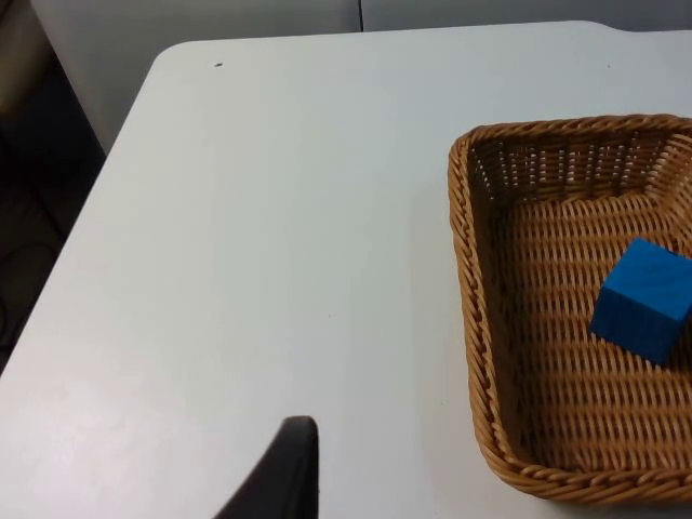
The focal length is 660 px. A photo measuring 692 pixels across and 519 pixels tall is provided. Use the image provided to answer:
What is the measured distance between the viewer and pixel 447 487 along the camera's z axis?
413 millimetres

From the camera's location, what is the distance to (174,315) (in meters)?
0.529

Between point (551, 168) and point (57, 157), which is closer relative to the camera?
point (551, 168)

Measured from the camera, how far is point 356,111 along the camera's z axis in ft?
2.245

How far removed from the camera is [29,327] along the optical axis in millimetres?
538

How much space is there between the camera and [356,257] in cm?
54.9

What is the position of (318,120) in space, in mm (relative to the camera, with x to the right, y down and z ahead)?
(-32, -155, 682)

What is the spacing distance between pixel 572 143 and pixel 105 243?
0.406 metres

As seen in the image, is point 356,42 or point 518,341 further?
point 356,42

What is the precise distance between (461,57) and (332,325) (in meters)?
0.379

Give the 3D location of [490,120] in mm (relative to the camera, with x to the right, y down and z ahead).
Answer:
(137, -147, 648)

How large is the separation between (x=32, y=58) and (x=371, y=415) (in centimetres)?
144.2

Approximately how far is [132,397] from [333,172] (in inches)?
10.73

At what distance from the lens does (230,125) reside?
69.2 centimetres

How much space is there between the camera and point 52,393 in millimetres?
493

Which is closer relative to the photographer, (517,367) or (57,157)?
(517,367)

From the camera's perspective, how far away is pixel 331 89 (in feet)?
2.351

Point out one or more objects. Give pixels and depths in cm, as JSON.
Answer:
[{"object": "blue cube", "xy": [644, 300], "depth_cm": 41.0}, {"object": "basket", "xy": [466, 271], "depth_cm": 44.1}]
